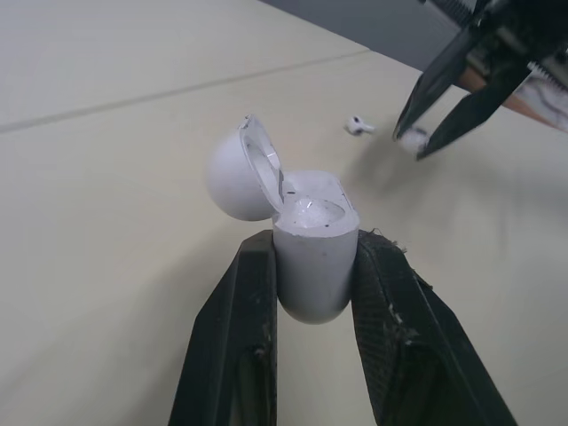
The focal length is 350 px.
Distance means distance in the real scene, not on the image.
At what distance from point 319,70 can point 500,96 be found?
0.923ft

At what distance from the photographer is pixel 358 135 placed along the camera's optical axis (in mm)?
317

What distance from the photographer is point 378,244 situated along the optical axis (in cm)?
8.1

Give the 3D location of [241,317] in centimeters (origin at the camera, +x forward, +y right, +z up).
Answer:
(6.3, -0.8, -1.9)

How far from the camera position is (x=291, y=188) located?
9.1 cm

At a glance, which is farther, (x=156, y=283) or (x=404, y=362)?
(x=156, y=283)

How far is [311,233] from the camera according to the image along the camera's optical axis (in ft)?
0.245

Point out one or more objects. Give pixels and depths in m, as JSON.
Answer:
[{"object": "white earbud case", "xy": [312, 240], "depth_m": 0.074}]

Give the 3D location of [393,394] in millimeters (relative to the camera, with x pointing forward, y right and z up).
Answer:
(64, 20, -33)

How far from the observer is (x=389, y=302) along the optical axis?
65 millimetres

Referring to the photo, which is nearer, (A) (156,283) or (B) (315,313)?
(B) (315,313)

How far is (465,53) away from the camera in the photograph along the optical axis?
0.560 ft

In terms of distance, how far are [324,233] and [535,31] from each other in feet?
0.571

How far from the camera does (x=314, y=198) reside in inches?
3.42

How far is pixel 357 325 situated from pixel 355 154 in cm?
22.4

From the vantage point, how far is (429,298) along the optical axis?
0.217ft

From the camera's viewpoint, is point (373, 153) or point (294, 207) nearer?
point (294, 207)

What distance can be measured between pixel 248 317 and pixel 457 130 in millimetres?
174
